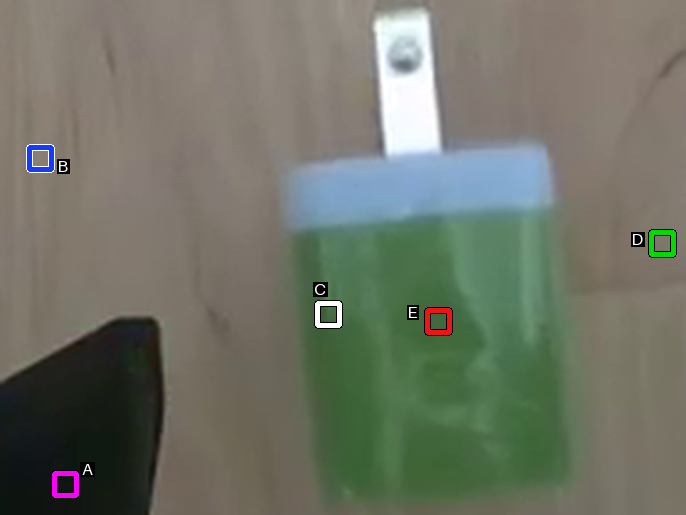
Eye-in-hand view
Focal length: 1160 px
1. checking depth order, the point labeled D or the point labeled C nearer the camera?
The point labeled C.
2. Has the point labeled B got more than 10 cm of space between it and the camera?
Yep.
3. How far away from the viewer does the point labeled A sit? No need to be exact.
Approximately 8 cm.
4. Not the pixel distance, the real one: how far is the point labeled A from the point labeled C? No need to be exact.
Approximately 4 cm.
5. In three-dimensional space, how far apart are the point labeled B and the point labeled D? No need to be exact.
Approximately 8 cm.
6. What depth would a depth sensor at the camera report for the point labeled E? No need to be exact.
Approximately 12 cm.
